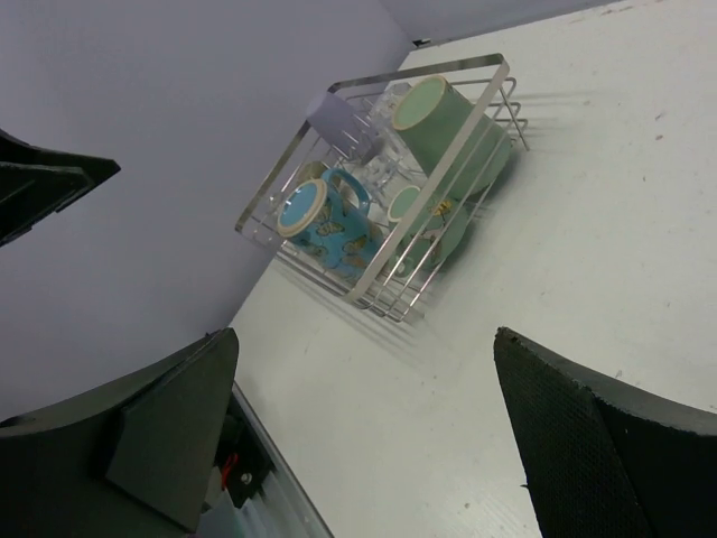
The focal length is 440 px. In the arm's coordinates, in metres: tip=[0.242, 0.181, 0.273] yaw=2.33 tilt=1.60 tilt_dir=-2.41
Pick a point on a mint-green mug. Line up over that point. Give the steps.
Mint-green mug: pixel (441, 210)
Going straight down, the gripper lands at: (618, 494)
Gap right in the image ≈ -0.053 m
Gap up in the image ≈ 0.265 m
Image right, in the arm's axes = (cos(yaw), sin(yaw)) = (cos(2.33), sin(2.33)) = (-0.688, 0.725)
Image up, in the arm's axes = (-sin(yaw), cos(yaw)) = (-0.725, -0.688)
Move = gap right × image right + gap up × image up = -0.053 × (-0.688, 0.725) + 0.265 × (-0.725, -0.688) = (-0.156, -0.221) m
Goal = tip + move = (0.242, 0.181) + (-0.156, -0.221) = (0.086, -0.040) m
Distance to move = √((-0.156)² + (-0.221)²) = 0.271 m
Lined up already (within 0.02 m)? 0.271 ≥ 0.02, so no
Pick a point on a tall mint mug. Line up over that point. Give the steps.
Tall mint mug: pixel (429, 117)
Going straight down, the gripper lands at: (618, 494)
Gap right in the image ≈ -0.017 m
Gap up in the image ≈ 0.324 m
Image right, in the arm's axes = (cos(yaw), sin(yaw)) = (cos(2.33), sin(2.33)) = (-0.688, 0.725)
Image up, in the arm's axes = (-sin(yaw), cos(yaw)) = (-0.725, -0.688)
Move = gap right × image right + gap up × image up = -0.017 × (-0.688, 0.725) + 0.324 × (-0.725, -0.688) = (-0.223, -0.235) m
Goal = tip + move = (0.242, 0.181) + (-0.223, -0.235) = (0.019, -0.054) m
Distance to move = √((-0.223)² + (-0.235)²) = 0.324 m
Lined up already (within 0.02 m)? 0.324 ≥ 0.02, so no
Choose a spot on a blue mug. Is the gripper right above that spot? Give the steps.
Blue mug: pixel (334, 230)
Going straight down, the gripper lands at: (618, 494)
Gap right in the image ≈ -0.173 m
Gap up in the image ≈ 0.294 m
Image right, in the arm's axes = (cos(yaw), sin(yaw)) = (cos(2.33), sin(2.33)) = (-0.688, 0.725)
Image up, in the arm's axes = (-sin(yaw), cos(yaw)) = (-0.725, -0.688)
Move = gap right × image right + gap up × image up = -0.173 × (-0.688, 0.725) + 0.294 × (-0.725, -0.688) = (-0.094, -0.328) m
Goal = tip + move = (0.242, 0.181) + (-0.094, -0.328) = (0.148, -0.147) m
Distance to move = √((-0.094)² + (-0.328)²) = 0.341 m
Lined up (within 0.02 m)? 0.341 ≥ 0.02, so no
